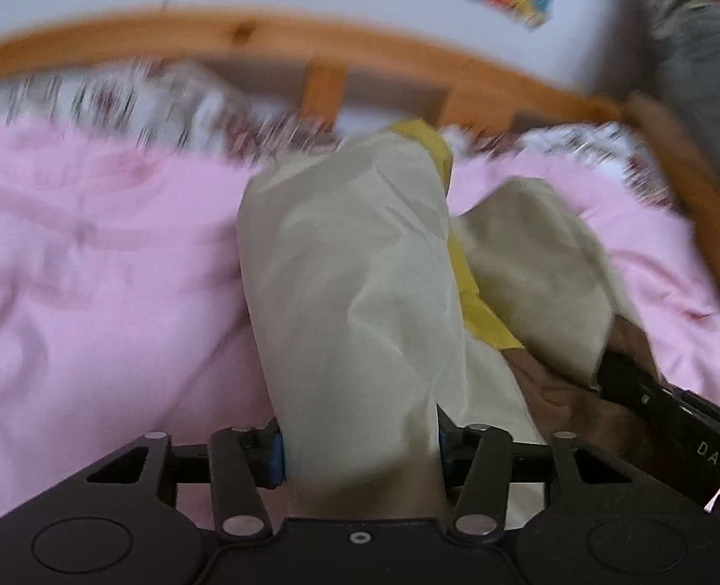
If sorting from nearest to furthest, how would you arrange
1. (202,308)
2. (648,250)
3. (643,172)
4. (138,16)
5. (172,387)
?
(172,387) < (202,308) < (138,16) < (648,250) < (643,172)

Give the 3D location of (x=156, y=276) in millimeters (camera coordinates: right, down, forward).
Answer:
(-148, -13, 261)

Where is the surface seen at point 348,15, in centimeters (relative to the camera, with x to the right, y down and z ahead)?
(-1.5, -37.2, 43.6)

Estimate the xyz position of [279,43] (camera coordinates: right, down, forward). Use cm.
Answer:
(-9.2, -28.8, 38.5)

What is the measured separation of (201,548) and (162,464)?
3.1 centimetres

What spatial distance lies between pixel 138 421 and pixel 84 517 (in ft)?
0.553

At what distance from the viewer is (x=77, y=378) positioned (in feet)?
0.632

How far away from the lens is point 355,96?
18.92 inches

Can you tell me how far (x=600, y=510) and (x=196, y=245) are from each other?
0.304 m

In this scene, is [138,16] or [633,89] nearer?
[138,16]

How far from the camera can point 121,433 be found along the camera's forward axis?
18.4 cm

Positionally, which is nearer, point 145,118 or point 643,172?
point 145,118

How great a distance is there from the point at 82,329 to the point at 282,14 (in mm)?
383

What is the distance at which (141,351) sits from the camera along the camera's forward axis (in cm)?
22.4

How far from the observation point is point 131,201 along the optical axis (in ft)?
0.920

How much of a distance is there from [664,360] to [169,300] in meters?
0.462

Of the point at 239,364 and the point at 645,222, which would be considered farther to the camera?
the point at 645,222

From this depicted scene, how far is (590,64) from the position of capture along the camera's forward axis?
1.815 feet

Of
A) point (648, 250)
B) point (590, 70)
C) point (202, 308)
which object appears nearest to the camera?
point (202, 308)

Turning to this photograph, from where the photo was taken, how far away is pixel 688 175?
46.1 centimetres

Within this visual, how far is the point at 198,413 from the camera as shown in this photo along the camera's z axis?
21.3 centimetres

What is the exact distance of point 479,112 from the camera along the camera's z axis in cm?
51.2
